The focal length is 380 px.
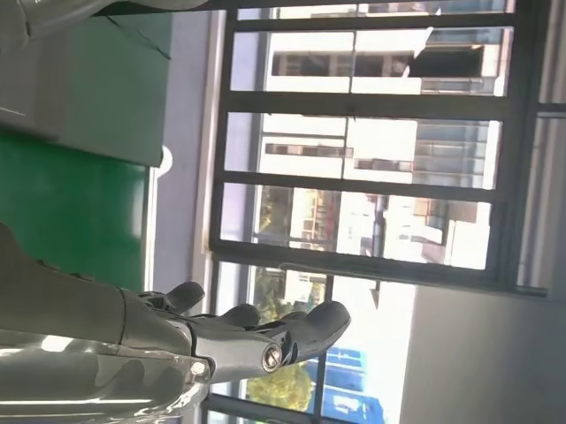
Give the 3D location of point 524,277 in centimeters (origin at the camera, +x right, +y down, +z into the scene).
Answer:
(128.8, 35.4, 215.2)

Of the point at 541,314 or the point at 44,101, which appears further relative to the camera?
the point at 541,314

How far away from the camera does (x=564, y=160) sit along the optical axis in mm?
2105

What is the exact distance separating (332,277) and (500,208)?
0.98m

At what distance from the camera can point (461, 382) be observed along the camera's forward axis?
220.8cm

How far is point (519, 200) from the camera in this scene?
2.15 metres

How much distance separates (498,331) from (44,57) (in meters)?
2.43

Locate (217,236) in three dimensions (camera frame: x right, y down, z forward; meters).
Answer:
(-0.428, 0.159, 2.465)

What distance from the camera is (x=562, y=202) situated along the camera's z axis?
2.11m

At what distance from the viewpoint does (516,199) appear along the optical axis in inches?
84.58

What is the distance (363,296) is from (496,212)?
854 mm

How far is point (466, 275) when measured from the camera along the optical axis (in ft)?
7.27

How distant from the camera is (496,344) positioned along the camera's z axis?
2175 millimetres

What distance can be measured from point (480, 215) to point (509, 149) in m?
0.38

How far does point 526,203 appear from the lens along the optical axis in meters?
2.14

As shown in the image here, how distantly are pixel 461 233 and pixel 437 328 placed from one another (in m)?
0.55

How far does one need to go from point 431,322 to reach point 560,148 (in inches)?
44.72

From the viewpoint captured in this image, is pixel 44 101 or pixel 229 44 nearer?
pixel 44 101

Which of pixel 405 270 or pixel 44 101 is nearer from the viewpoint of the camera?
pixel 44 101

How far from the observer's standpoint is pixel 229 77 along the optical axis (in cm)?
244.9

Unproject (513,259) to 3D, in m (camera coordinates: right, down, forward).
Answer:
(1.232, 0.256, 2.159)
